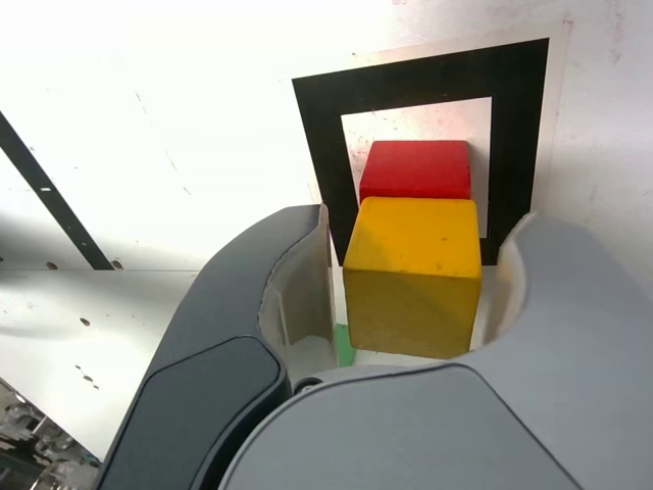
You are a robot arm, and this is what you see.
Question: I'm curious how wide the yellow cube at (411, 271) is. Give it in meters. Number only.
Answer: 0.04

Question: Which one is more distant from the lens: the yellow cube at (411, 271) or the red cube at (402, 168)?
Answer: red cube

